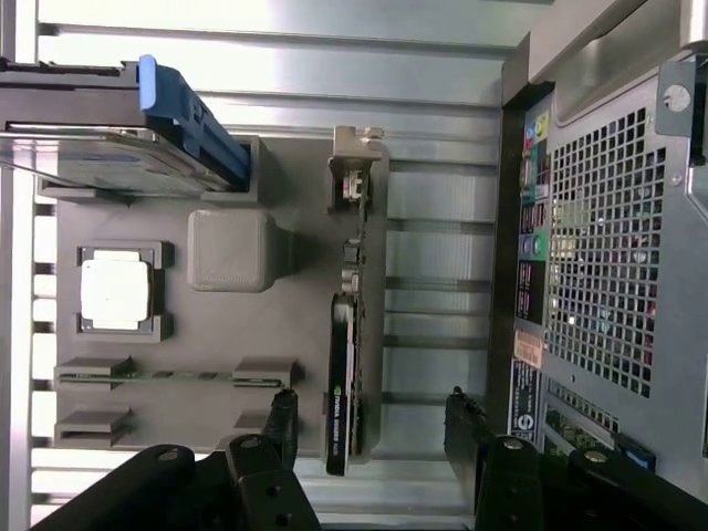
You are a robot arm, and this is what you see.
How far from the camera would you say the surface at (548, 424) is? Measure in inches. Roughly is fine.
The camera is 11 in from the surface at (548, 424).

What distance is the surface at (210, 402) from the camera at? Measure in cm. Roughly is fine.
Close to 29 cm.

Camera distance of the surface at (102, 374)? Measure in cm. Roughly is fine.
It's roughly 27 cm from the lens.

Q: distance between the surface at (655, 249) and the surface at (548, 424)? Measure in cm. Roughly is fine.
Somewhere around 16 cm.

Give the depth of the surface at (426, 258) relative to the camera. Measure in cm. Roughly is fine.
Somewhere near 30 cm.

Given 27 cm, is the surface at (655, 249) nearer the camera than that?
yes

